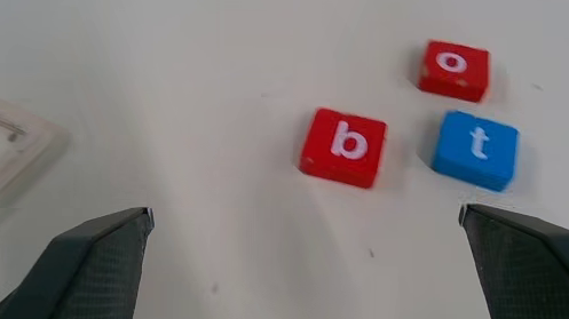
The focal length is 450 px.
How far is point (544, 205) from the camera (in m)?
0.185
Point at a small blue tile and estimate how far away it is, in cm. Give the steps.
Location: (477, 149)
Endpoints: (438, 139), (514, 161)
Span in pixels = √((514 − 438)² + (161 − 139)²) = 79 px
True span ≈ 3.1 cm
Distance from the camera = focal length × true span / span in pixels = 450 × 3.1 / 79 = 17.7 cm
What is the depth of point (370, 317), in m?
0.158
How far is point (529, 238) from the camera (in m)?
0.078
